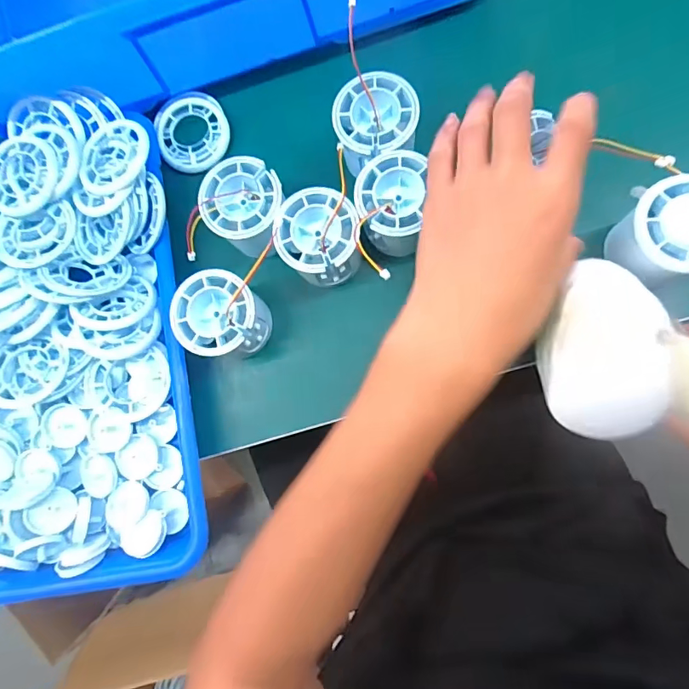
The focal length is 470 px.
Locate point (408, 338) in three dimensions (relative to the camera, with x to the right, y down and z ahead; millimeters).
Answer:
(32, -3, 236)

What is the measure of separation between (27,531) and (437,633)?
0.32m

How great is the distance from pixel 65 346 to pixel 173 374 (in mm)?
78

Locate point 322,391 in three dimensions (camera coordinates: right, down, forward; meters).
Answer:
(-0.017, 0.036, 0.366)

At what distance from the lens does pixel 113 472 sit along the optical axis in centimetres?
33.5

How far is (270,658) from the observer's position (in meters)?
0.25

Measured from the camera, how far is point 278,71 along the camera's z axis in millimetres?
390

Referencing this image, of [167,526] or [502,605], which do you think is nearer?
[167,526]

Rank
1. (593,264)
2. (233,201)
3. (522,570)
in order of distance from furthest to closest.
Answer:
1. (522,570)
2. (233,201)
3. (593,264)

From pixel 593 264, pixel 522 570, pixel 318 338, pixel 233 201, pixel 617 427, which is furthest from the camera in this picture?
pixel 522 570

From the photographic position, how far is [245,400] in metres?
0.35

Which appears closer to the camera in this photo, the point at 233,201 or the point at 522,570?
the point at 233,201

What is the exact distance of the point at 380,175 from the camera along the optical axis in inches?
11.78

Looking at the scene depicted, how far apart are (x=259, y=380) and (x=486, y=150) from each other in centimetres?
21.6

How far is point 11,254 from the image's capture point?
0.33 m

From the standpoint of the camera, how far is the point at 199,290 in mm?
305

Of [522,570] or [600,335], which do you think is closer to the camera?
[600,335]

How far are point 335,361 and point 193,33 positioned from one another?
0.25 metres

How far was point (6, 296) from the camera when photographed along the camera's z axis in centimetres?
32.3

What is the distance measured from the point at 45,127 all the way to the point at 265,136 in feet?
0.51

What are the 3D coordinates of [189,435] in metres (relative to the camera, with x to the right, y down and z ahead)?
(-0.105, 0.061, 0.321)

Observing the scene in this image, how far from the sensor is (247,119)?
0.37 metres

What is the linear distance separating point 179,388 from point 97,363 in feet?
0.21
